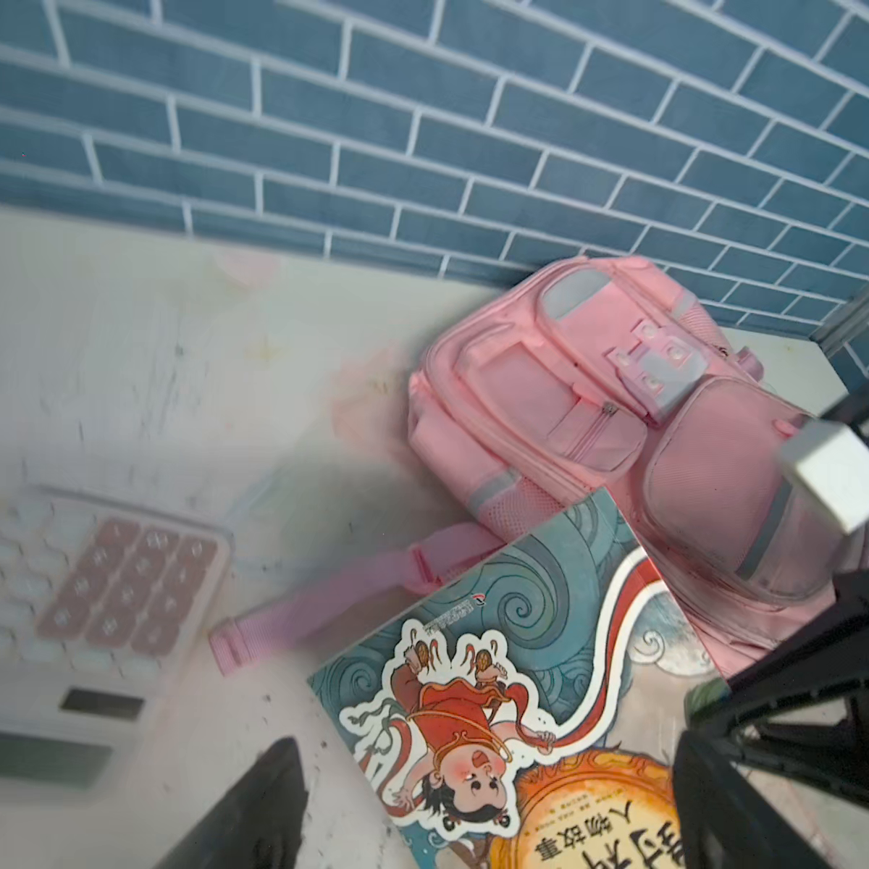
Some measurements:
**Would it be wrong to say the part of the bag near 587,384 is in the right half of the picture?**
no

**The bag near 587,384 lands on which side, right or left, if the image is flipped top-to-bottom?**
right

